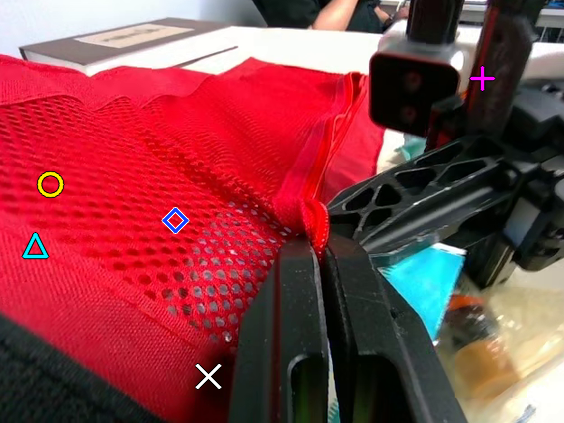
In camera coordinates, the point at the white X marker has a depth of 7.7 centimetres.
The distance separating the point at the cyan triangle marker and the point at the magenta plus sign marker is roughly 13.5 centimetres.
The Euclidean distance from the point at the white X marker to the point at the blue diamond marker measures 5.2 centimetres.
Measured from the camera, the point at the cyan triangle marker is 7.9 centimetres away.
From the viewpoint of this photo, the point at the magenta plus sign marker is 11.4 centimetres away.
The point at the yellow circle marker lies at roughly 9.6 centimetres from the camera.
